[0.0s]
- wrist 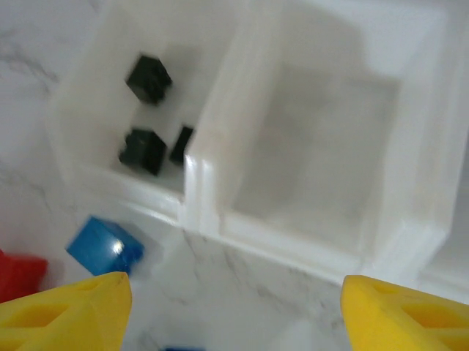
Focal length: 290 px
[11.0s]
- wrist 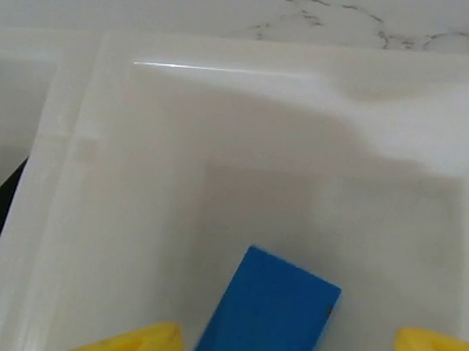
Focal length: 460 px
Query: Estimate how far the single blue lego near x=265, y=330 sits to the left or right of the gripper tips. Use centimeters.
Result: Roughly 0.7 centimeters to the left.
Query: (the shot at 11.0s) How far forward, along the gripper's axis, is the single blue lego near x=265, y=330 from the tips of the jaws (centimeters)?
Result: Around 3.5 centimeters to go.
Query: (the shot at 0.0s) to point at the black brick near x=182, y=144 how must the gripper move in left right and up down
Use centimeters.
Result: It needs 4.4 centimeters to the left and 0.0 centimeters up.
